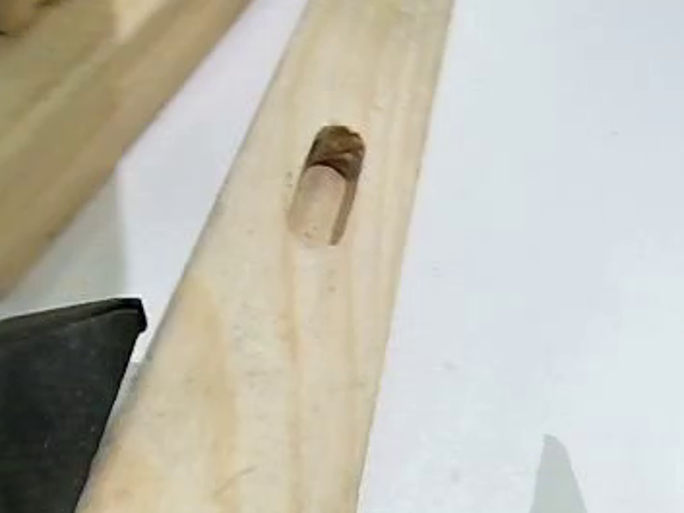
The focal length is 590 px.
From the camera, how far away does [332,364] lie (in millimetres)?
95

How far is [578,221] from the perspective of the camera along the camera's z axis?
15.7cm

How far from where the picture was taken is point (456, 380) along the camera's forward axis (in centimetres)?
12.3

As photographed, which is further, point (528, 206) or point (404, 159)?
point (528, 206)

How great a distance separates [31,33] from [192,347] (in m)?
0.063

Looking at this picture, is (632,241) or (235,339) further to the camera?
(632,241)

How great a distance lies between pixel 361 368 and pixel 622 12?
20.7cm

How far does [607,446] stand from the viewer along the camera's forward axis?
122mm

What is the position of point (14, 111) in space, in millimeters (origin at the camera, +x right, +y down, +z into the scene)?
(-51, -23, 103)

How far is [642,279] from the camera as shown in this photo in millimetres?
151

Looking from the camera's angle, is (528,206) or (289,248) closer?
(289,248)

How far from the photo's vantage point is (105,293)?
4.69 inches

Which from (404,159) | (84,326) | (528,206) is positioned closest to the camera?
(84,326)

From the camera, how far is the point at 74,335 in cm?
8.4

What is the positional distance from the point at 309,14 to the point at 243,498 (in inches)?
4.04

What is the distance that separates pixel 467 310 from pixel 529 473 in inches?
1.49

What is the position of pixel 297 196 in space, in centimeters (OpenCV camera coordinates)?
(-0.8, -1.1, 11.5)

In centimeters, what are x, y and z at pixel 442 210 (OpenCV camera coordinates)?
(2.6, -1.2, 14.8)

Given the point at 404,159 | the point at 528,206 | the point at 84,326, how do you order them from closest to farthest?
1. the point at 84,326
2. the point at 404,159
3. the point at 528,206

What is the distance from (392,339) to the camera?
0.409 feet

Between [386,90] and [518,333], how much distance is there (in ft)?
0.207

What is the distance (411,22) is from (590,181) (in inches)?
2.75

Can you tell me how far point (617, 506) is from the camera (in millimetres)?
115
